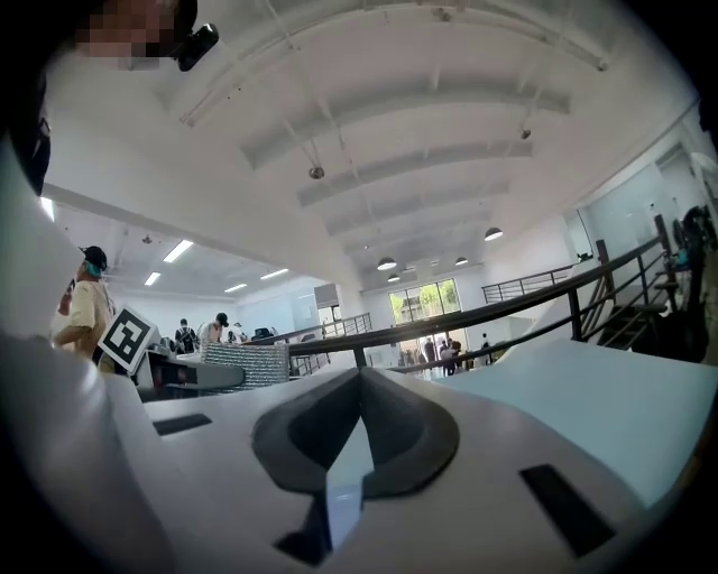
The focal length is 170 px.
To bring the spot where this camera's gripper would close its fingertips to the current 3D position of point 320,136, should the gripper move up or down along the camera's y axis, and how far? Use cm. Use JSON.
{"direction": "up", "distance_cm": 235.0}

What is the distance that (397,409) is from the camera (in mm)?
72

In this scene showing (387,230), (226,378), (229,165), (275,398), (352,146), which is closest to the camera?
(275,398)

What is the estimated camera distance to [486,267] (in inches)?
240.22

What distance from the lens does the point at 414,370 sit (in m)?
0.861

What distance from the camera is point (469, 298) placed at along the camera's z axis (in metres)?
6.043

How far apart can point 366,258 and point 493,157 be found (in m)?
5.031

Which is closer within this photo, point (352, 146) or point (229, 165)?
point (229, 165)

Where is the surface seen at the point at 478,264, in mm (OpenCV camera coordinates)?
(4925, -877, 6232)

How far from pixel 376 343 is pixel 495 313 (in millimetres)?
678

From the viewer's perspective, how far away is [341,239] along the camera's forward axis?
5245 mm

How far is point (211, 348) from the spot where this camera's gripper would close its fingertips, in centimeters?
22.7

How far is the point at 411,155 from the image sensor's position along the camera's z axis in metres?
2.875

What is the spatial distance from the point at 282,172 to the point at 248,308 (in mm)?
5483

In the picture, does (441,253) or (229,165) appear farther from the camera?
(441,253)

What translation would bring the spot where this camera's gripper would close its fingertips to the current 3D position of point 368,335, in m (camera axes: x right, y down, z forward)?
(0.051, 0.232, 0.817)

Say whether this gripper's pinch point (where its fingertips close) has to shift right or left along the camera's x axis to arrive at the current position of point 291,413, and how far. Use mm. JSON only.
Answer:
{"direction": "left", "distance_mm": 22}

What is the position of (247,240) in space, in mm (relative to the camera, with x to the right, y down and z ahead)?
(-1629, -640, 2130)

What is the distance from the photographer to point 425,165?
2967mm

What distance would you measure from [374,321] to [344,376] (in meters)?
6.589

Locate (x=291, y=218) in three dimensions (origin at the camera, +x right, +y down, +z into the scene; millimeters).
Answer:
(-1456, -1402, 3264)

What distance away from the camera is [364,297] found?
6.880 metres

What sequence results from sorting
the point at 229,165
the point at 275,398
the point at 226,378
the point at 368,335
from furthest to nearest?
the point at 229,165 → the point at 368,335 → the point at 226,378 → the point at 275,398

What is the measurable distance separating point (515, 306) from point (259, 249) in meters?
2.975

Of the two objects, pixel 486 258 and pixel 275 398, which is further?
pixel 486 258

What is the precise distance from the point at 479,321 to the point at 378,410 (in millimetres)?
953

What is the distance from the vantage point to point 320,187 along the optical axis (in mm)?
3264
